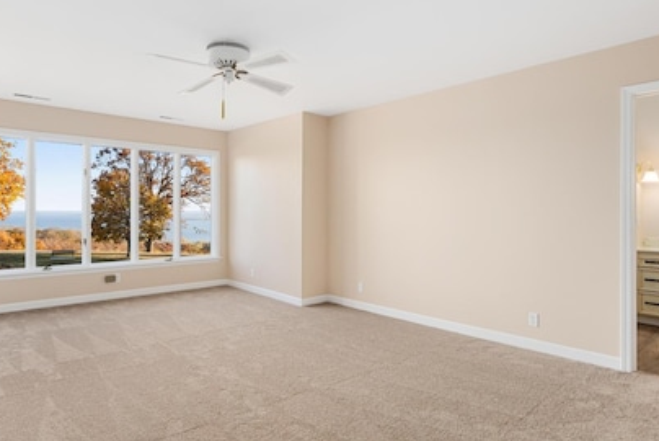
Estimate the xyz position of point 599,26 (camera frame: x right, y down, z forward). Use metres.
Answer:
(1.95, -1.41, 3.49)

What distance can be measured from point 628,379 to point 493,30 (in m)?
2.84

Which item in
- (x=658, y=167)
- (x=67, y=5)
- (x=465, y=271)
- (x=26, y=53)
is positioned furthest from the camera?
(x=658, y=167)

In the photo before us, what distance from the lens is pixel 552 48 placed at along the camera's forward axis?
3.90 meters

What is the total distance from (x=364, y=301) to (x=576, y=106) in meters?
3.20

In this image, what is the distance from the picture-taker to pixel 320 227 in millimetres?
6316

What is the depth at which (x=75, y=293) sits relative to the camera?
5.80 meters

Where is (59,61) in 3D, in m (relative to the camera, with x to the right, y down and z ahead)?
(-2.49, -1.46, 3.91)

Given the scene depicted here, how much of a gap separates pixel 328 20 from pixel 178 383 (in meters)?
2.89

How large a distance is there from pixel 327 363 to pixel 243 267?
357 centimetres

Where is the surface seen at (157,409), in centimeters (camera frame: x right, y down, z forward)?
(-114, 124, 288)

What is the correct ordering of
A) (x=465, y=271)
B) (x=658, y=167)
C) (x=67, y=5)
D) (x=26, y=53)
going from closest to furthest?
(x=67, y=5), (x=26, y=53), (x=465, y=271), (x=658, y=167)

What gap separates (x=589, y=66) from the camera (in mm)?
4032

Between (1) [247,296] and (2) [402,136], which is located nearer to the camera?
(2) [402,136]

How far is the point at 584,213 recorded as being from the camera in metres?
4.09

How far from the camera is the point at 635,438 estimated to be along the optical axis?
2757 millimetres

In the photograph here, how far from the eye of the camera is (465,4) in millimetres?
3051

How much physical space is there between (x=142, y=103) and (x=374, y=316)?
3926 millimetres

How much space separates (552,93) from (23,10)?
431 cm

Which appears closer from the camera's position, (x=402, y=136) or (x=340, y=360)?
(x=340, y=360)

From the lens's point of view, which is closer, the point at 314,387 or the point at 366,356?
the point at 314,387

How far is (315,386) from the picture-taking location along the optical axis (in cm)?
337

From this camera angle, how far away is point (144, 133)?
21.2ft
